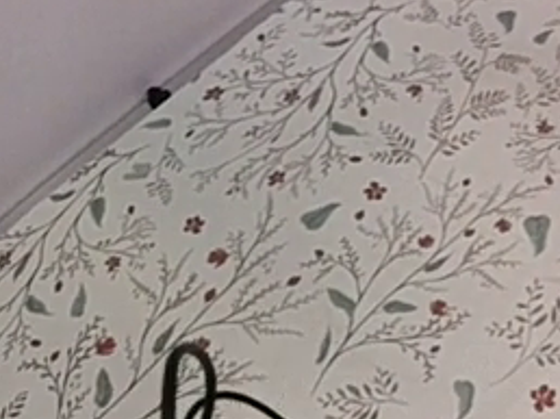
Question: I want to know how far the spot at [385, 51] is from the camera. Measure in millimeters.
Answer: 640

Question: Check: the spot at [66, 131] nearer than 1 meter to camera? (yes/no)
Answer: Yes.

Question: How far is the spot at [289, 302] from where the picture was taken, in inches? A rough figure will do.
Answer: 20

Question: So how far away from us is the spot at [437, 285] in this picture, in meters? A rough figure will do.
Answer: 0.49

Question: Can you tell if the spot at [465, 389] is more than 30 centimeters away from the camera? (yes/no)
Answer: Yes.

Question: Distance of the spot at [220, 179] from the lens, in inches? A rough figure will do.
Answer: 23

